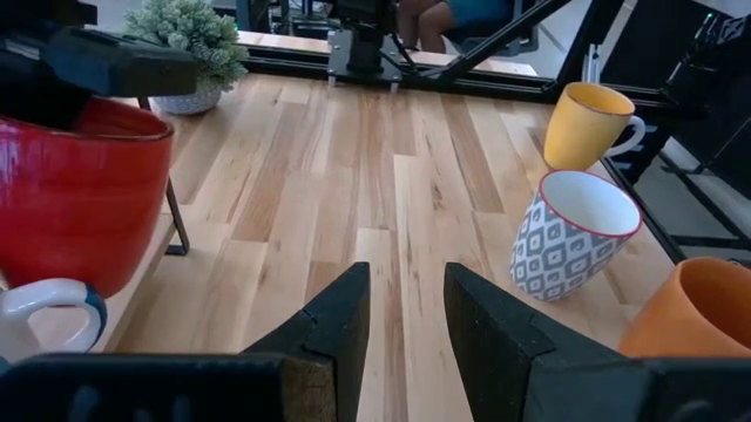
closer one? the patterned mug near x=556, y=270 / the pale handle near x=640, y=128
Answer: The patterned mug is closer.
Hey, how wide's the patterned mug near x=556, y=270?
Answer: I'd estimate 7.8 centimeters.
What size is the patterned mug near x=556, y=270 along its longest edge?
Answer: 12.5 centimeters.
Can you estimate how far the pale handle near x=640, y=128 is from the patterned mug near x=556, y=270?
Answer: approx 30.5 centimeters
